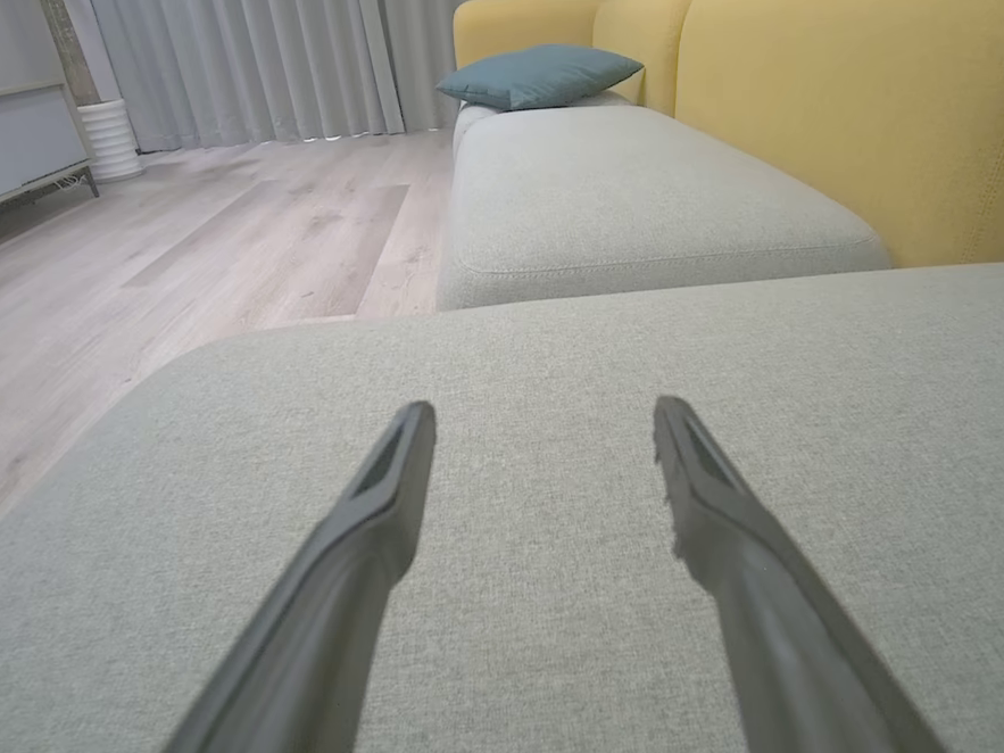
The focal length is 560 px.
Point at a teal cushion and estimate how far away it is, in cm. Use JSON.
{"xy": [548, 74], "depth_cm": 159.3}
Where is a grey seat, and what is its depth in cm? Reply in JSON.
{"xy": [988, 421], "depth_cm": 28.9}
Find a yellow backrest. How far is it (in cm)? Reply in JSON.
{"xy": [988, 80], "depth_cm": 56.4}
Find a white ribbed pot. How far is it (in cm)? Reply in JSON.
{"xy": [104, 117], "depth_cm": 264.6}
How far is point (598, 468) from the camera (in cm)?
28.3
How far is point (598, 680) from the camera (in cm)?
19.9
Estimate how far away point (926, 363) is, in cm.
33.9
